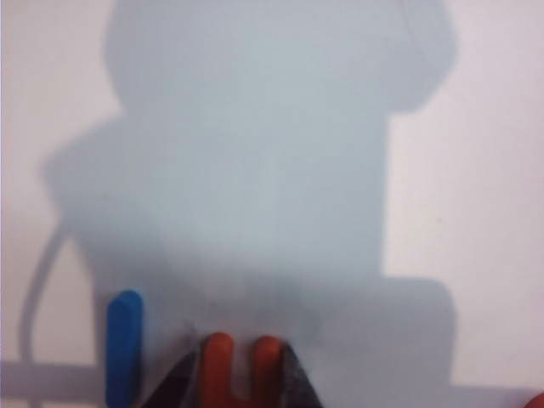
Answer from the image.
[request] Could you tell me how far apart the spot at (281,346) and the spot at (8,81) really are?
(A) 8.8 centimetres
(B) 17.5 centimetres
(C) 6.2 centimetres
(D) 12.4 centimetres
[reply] (A) 8.8 centimetres
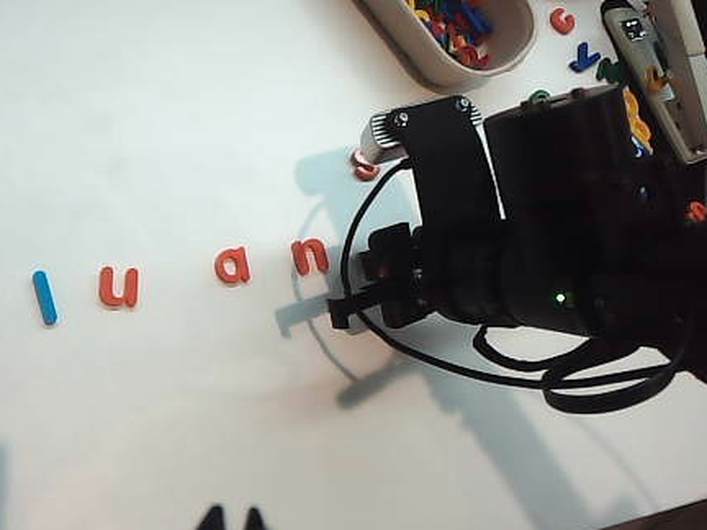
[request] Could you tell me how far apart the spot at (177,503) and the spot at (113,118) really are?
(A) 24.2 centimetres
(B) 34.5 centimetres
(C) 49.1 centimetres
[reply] (A) 24.2 centimetres
